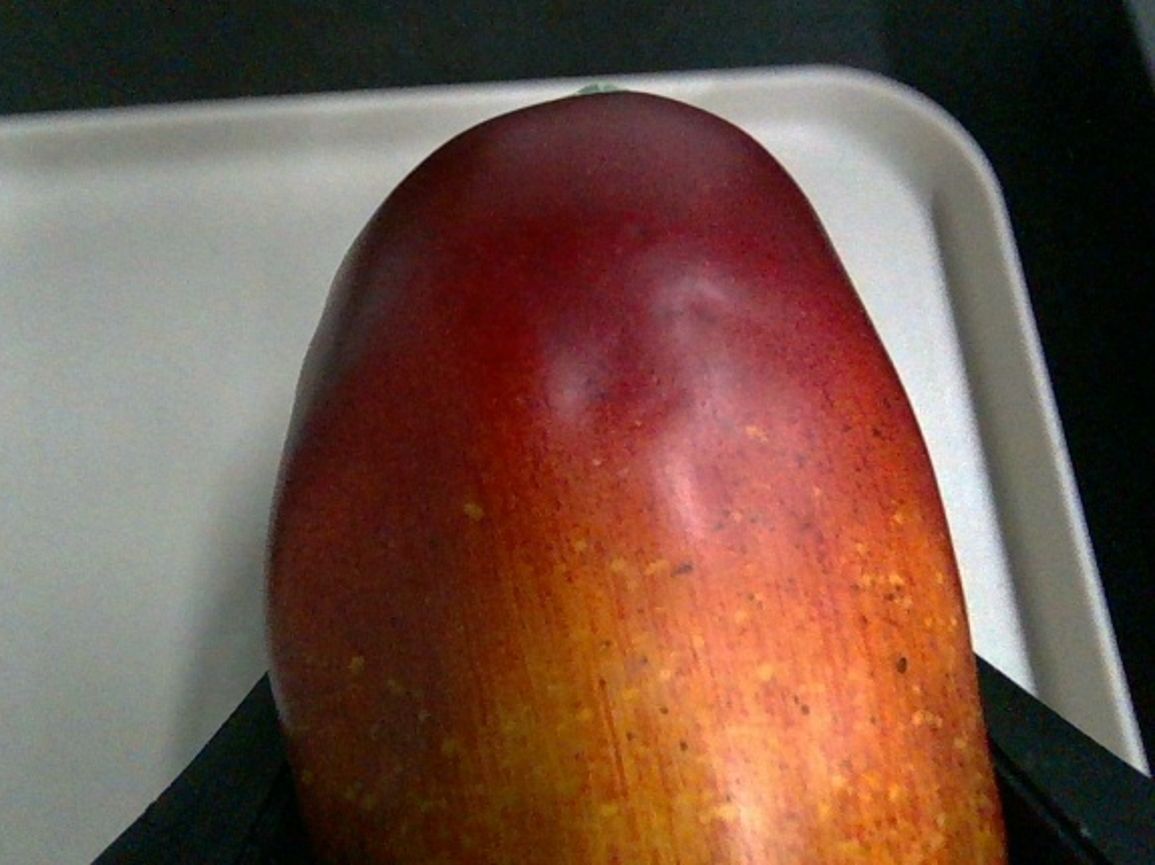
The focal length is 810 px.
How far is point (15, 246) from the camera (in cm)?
16.5
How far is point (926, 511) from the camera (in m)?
0.065
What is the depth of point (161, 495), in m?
0.146
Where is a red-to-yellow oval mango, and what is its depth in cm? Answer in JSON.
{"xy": [616, 598], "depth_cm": 5.7}
